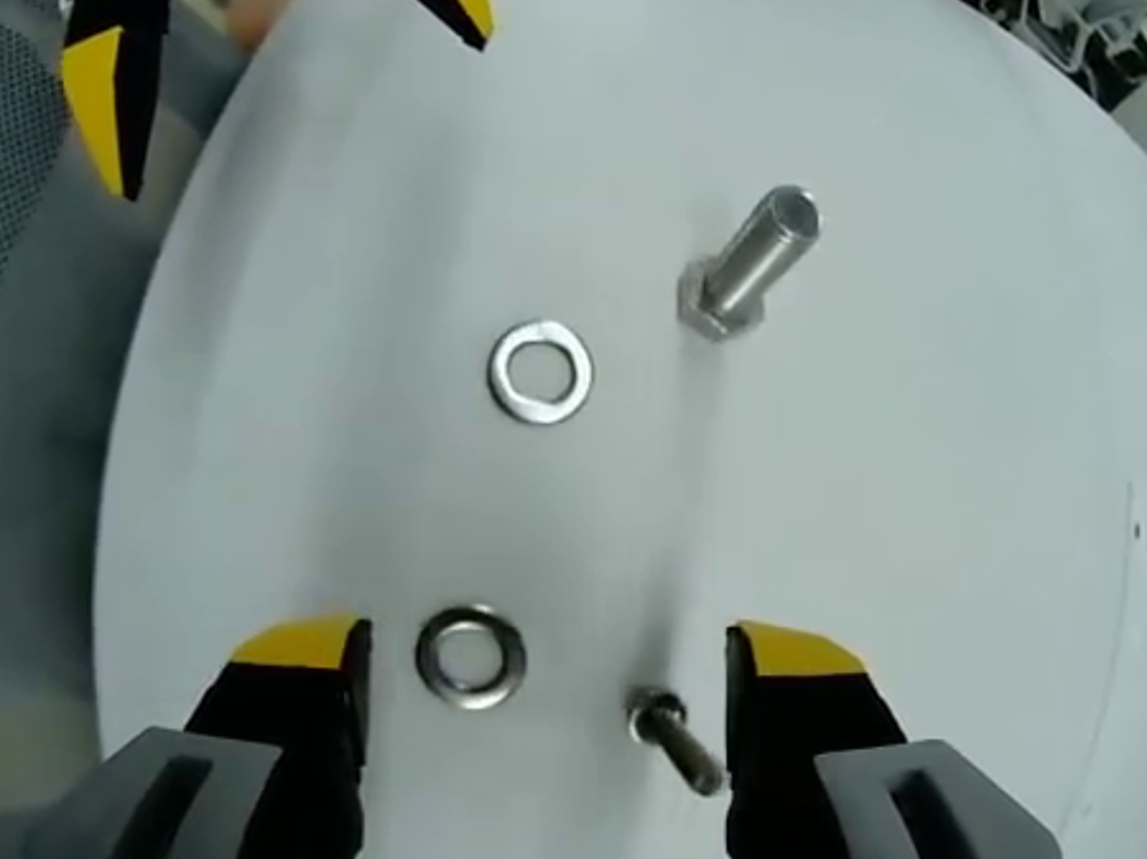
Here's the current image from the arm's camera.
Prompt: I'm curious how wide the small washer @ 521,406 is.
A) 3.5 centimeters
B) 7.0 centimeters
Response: A

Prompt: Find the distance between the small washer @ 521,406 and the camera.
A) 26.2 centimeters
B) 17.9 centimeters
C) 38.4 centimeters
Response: B

